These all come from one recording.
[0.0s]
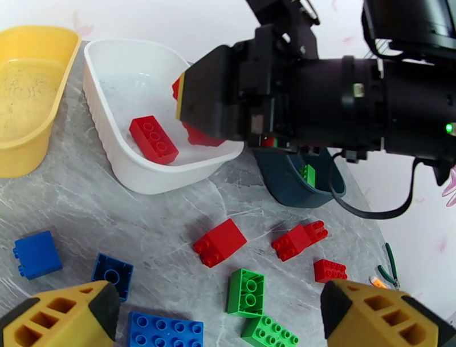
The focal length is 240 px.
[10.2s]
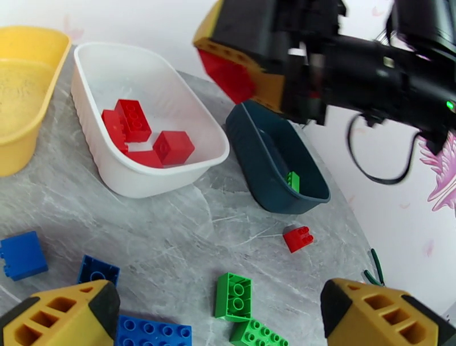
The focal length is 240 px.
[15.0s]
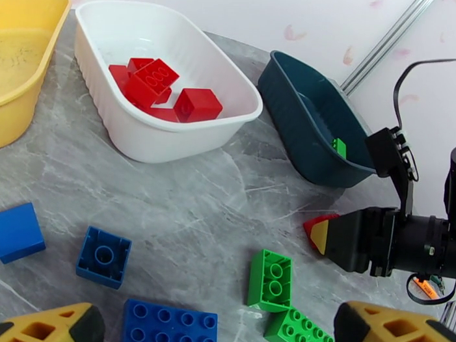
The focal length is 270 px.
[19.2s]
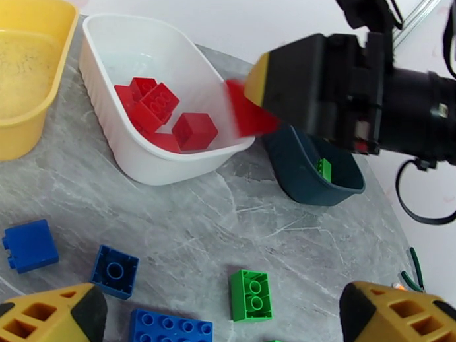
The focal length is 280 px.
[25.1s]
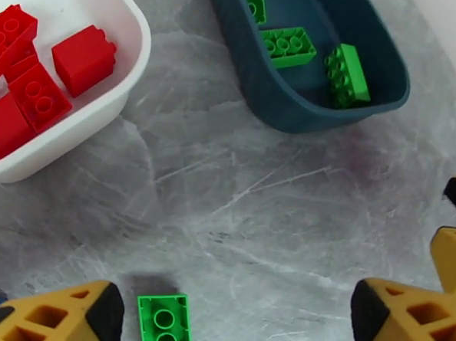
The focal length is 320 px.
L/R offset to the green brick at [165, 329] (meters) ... left 0.049
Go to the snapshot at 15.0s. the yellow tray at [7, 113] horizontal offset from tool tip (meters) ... left 0.160
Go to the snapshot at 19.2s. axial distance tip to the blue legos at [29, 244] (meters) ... 0.054
